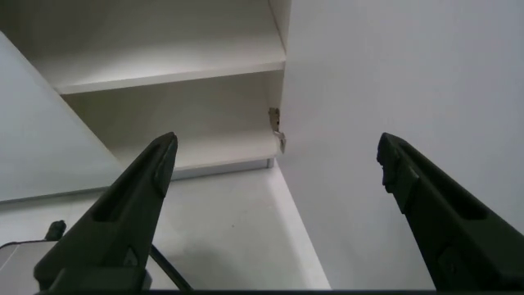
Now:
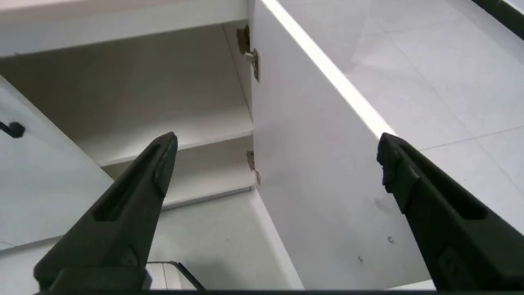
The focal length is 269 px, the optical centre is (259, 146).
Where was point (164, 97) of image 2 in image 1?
[166, 16]
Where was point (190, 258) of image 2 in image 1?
[185, 244]
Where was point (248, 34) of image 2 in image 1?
out of view
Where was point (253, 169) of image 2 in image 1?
[276, 130]
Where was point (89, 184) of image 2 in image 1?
[47, 118]
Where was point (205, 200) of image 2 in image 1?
[211, 174]
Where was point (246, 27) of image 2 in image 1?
out of view
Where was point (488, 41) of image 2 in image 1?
out of view
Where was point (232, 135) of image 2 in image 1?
[256, 66]
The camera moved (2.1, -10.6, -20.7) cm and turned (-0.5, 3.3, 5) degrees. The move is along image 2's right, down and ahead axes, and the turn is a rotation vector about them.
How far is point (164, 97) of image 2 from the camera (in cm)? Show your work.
Match in image 1: (166, 16)
Lens distortion: small
Corrected for the turn = (166, 16) rotated by (0.5, -3.3, -5) degrees = (136, 20)
Parallax in y = 20 - 97 = -77 px
Pixels from centre = 20 - 146 = -126 px
Depth = (focal length * move down - pixels from centre * move ahead) / parallax = (269 * (-10.6) - (-126) * (-20.7)) / (-77) = (-2851.4 - 2608.2) / (-77) = -5459.6 / (-77) = 70.9 cm
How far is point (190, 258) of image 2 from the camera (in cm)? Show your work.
Match in image 1: (185, 244)
Lens distortion: small
Corrected for the turn = (185, 244) rotated by (0.5, -3.3, -5) degrees = (177, 250)
Parallax in x = 177 - 190 = -13 px
Pixels from centre = 177 - 259 = -82 px
Depth = (focal length * move right - pixels from centre * move ahead) / parallax = (269 * 2.1 - (-82) * (-20.7)) / (-13) = (564.9 - 1697.4) / (-13) = -1132.5 / (-13) = 87.1 cm
